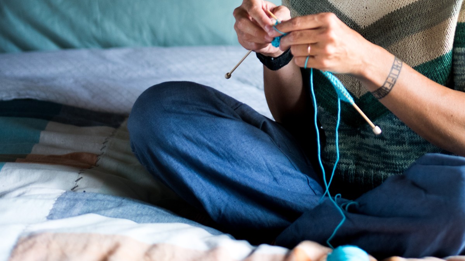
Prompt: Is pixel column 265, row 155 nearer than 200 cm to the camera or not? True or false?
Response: true

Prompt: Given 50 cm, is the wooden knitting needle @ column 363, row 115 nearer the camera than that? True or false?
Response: false

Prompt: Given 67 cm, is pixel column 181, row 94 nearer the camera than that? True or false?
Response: false

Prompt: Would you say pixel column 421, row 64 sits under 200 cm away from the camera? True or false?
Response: true

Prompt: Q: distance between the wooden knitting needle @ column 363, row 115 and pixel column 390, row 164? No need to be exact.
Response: ~17 cm

